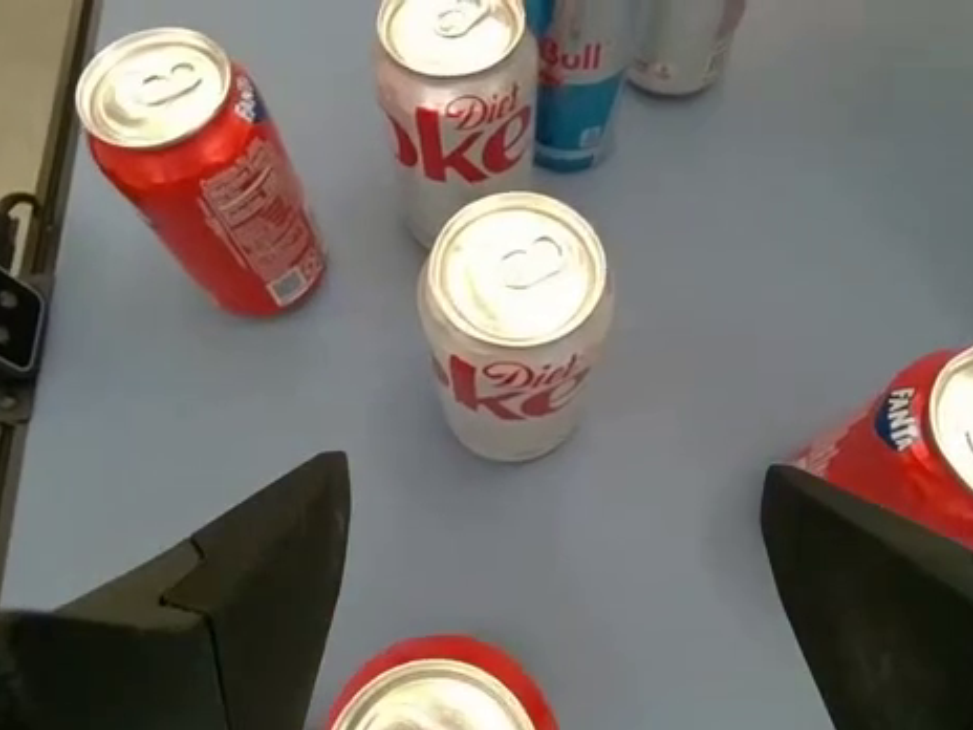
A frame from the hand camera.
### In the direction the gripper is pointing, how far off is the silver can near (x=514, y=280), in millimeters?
~112 mm

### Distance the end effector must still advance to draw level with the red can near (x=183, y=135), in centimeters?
~15.3 cm

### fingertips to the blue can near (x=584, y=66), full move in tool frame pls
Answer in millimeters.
right: 25 mm / up: 82 mm / forward: 238 mm

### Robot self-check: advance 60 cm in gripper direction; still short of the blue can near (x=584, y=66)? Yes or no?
no

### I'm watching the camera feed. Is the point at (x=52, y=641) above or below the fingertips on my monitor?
below

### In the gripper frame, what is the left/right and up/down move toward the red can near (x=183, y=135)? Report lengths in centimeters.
left: 12.2 cm / up: 5.4 cm

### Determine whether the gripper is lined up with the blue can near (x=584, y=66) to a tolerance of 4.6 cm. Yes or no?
no

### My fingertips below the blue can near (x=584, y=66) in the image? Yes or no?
yes

